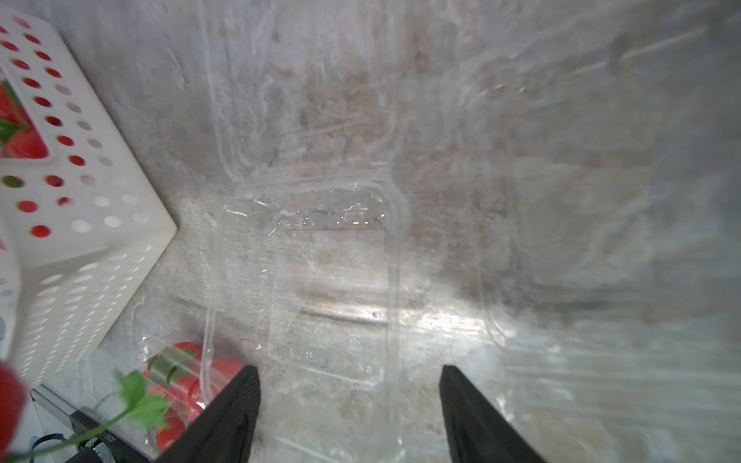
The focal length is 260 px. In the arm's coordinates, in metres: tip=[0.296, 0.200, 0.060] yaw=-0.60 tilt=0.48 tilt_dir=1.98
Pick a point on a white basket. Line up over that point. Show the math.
White basket: pixel (81, 271)
Going straight down, the gripper lands at: (394, 312)
Error right in the picture ≈ -0.178 m
Error up in the picture ≈ 0.014 m
Picture right, in the arm's axes = (cos(yaw), sin(yaw)) = (cos(-0.60), sin(-0.60)) = (0.825, -0.565)
Picture up, in the arm's axes = (-sin(yaw), cos(yaw)) = (0.565, 0.825)
Move = error right × picture right + error up × picture up = -0.178 × (0.825, -0.565) + 0.014 × (0.565, 0.825) = (-0.139, 0.112) m
Goal = tip + move = (0.296, 0.200) + (-0.139, 0.112) = (0.157, 0.312) m
Length of the move = √((-0.139)² + 0.112²) = 0.179 m
Lined up already (within 0.02 m)? 0.179 ≥ 0.02, so no
